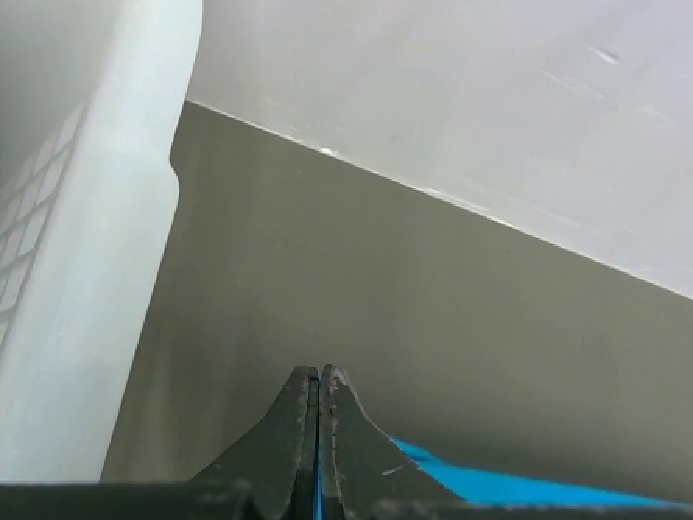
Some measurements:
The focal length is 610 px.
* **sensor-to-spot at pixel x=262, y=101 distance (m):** 0.221
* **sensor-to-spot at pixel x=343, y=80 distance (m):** 0.206
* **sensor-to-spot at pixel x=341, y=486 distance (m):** 0.076
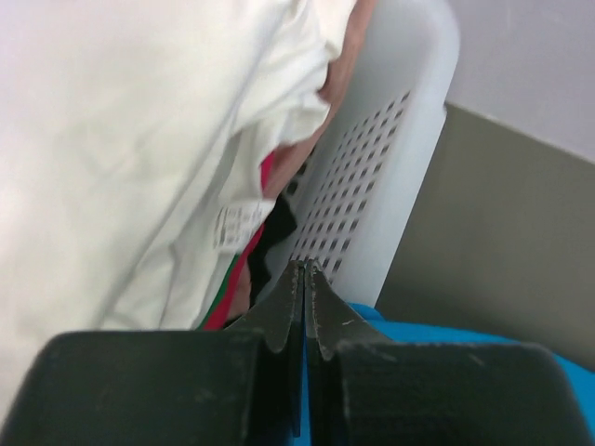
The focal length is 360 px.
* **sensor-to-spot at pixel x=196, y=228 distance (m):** 0.156
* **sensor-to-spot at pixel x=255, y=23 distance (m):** 0.124
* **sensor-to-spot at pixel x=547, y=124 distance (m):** 0.271
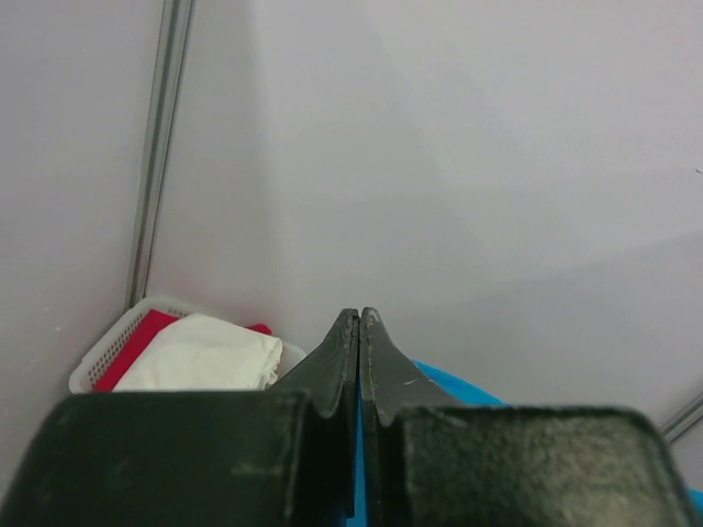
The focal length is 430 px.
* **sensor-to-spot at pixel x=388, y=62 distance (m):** 0.610
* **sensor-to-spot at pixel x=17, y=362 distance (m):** 0.526
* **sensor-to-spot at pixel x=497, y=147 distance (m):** 0.668
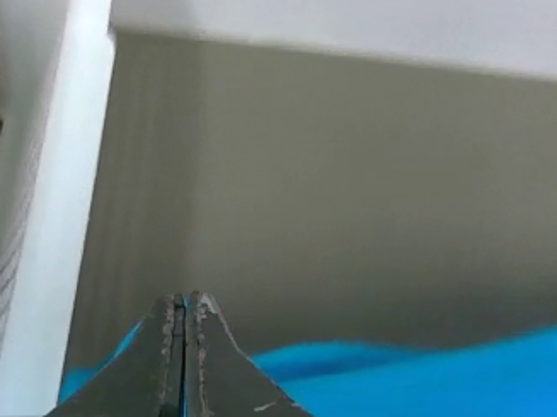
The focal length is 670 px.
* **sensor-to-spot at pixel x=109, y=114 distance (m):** 0.319
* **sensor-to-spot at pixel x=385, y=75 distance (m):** 0.367
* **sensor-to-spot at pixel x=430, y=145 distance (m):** 0.358
